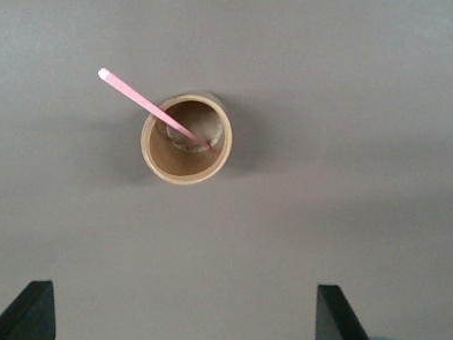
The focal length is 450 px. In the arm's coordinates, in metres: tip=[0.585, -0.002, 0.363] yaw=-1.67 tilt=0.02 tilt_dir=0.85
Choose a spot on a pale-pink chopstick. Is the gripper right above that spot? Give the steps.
Pale-pink chopstick: at (167, 118)
Where the gripper would land: (209, 169)
Error right in the picture: about -0.037 m
Error up in the picture: about 0.048 m
Picture right, in the arm's axes = (cos(yaw), sin(yaw)) = (cos(-1.67), sin(-1.67)) = (-0.099, -0.995)
Picture up, in the arm's axes = (-sin(yaw), cos(yaw)) = (0.995, -0.099)
Move = error right * picture right + error up * picture up = -0.037 * (-0.099, -0.995) + 0.048 * (0.995, -0.099) = (0.051, 0.032) m
New position = tip + move = (0.585, -0.002) + (0.051, 0.032) = (0.636, 0.030) m
Length of the move = sqrt(0.051^2 + 0.032^2) = 0.060 m
Lined up (within 0.02 m)? 0.060 >= 0.02, so no
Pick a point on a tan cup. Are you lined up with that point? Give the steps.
Tan cup: at (178, 160)
Where the gripper would land: (209, 169)
Error right in the picture: about -0.034 m
Error up in the picture: about 0.000 m
Picture right, in the arm's axes = (cos(yaw), sin(yaw)) = (cos(-1.67), sin(-1.67)) = (-0.099, -0.995)
Picture up, in the arm's axes = (-sin(yaw), cos(yaw)) = (0.995, -0.099)
Move = error right * picture right + error up * picture up = -0.034 * (-0.099, -0.995) + 0.000 * (0.995, -0.099) = (0.003, 0.034) m
New position = tip + move = (0.585, -0.002) + (0.003, 0.034) = (0.588, 0.032) m
Length of the move = sqrt(0.003^2 + 0.034^2) = 0.034 m
Lined up (within 0.02 m)? 0.034 >= 0.02, so no
